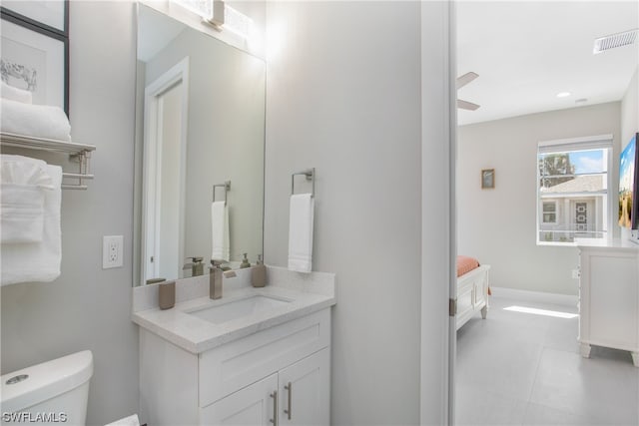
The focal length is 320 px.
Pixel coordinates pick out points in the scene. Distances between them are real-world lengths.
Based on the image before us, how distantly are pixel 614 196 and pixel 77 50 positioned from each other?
5.50 meters

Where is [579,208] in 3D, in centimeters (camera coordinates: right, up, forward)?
(357, 7, 443)

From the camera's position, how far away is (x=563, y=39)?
2.61 m

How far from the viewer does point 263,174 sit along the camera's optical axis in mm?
1902

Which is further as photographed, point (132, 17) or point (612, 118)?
point (612, 118)

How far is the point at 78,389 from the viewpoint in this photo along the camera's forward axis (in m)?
1.03

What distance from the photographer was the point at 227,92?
68.4 inches

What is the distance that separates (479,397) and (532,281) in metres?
3.08

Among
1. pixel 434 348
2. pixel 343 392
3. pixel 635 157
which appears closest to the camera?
pixel 434 348

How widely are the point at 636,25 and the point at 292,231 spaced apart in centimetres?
303

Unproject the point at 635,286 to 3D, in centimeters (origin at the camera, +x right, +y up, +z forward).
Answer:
(249, -58, 254)

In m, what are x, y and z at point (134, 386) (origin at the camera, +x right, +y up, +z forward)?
(-0.75, -0.71, 1.31)

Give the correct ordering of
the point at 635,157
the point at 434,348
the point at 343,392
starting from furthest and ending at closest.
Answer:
the point at 635,157 > the point at 343,392 > the point at 434,348

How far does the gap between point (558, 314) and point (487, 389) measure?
7.75ft

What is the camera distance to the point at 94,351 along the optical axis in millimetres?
1207

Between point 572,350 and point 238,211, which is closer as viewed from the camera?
point 238,211

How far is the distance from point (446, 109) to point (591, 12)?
2002 mm

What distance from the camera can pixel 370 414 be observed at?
4.75 feet

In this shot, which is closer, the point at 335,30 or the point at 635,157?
the point at 335,30

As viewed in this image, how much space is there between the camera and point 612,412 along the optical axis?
201 centimetres

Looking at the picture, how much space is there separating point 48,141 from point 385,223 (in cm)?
124

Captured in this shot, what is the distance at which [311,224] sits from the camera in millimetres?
1601

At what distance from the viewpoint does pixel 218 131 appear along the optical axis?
1715 millimetres
